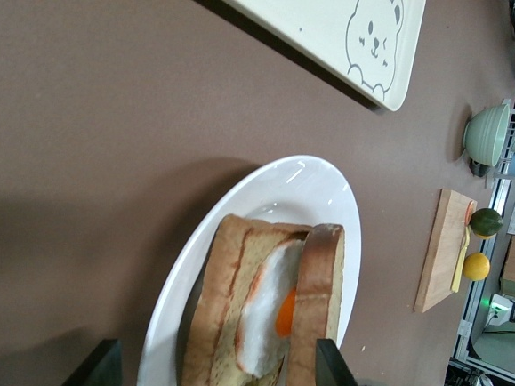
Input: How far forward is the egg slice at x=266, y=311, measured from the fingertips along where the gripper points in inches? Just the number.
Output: 1.2
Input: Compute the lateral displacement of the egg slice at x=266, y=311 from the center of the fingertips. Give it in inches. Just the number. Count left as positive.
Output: -1.0
